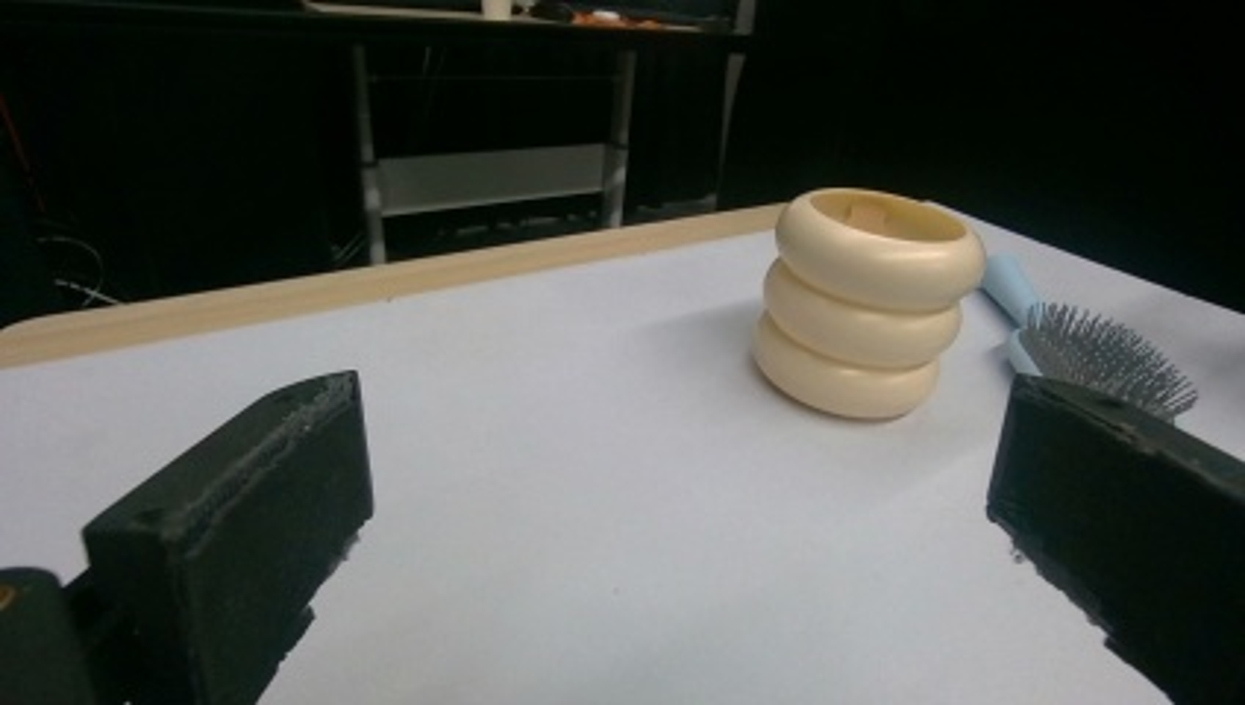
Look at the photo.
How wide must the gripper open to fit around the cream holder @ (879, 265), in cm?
Close to 9.6 cm.

